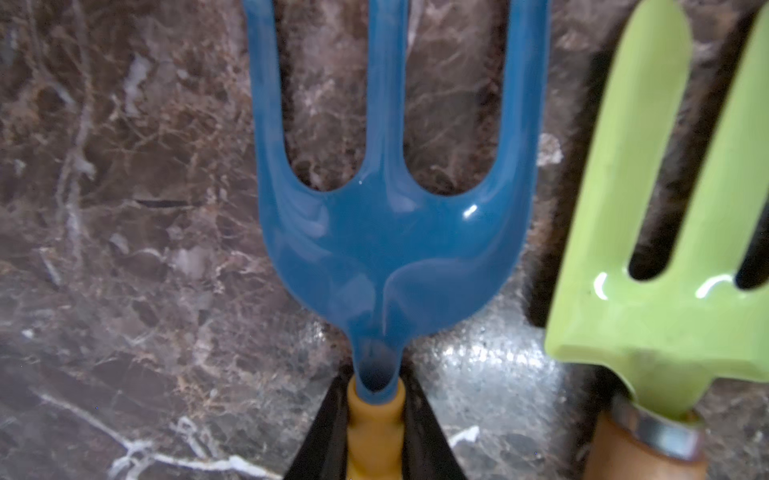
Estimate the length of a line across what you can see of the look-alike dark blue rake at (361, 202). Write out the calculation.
True span ≈ 7.5 cm
Edges: (258, 202), (531, 202)
Apparent span = 531 - 258 = 273 px
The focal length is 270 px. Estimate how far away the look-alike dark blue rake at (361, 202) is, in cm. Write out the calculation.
Depth = focal length · true span / apparent span = 270 · 7.5 / 273 = 7.4 cm
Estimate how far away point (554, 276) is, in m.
0.077
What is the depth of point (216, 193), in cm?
8.0
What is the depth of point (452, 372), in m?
0.089
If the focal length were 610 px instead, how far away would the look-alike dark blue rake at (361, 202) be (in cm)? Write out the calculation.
Depth = focal length · true span / apparent span = 610 · 7.5 / 273 = 16.8 cm
